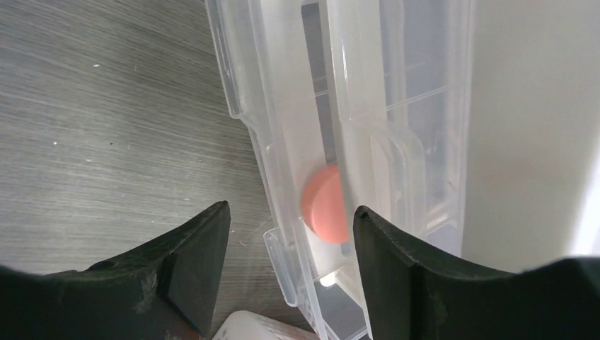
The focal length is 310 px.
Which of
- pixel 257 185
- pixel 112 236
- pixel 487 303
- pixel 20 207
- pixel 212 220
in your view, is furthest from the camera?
pixel 257 185

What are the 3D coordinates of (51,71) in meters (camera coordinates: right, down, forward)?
(-0.152, -0.063, 0.187)

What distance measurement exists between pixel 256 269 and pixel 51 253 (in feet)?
0.549

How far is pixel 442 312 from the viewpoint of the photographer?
61 millimetres

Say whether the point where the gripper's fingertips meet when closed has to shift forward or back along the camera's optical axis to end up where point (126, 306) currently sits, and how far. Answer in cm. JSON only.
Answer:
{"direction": "back", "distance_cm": 8.9}

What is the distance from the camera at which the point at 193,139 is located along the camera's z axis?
0.787 ft

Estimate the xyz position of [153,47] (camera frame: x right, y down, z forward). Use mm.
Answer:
(-98, -87, 209)

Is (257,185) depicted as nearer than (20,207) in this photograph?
No

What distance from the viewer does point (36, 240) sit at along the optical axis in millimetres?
209

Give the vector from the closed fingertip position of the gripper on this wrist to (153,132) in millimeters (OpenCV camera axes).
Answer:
(-103, -48, 75)

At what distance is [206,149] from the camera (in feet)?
0.811

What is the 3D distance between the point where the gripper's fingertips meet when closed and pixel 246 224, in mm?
146

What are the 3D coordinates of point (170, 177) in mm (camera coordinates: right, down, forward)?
(-99, 3, 240)

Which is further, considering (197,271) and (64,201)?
(64,201)

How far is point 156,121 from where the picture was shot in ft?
0.733

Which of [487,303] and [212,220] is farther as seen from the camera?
[212,220]

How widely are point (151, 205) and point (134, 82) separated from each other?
0.093 metres

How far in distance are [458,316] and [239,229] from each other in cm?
24.4

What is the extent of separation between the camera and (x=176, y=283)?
0.084 m

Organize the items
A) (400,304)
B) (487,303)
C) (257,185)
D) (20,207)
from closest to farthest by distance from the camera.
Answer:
(487,303)
(400,304)
(20,207)
(257,185)

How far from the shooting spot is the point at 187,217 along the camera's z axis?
10.10 inches

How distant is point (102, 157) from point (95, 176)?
1.4cm

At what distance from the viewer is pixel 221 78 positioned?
0.768 feet

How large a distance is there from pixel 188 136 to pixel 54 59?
9.3 centimetres

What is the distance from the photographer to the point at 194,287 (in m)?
0.100

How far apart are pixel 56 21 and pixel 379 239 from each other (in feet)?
0.723

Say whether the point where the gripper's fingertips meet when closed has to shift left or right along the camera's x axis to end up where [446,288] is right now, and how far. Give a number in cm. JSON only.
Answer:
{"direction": "right", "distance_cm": 3.2}
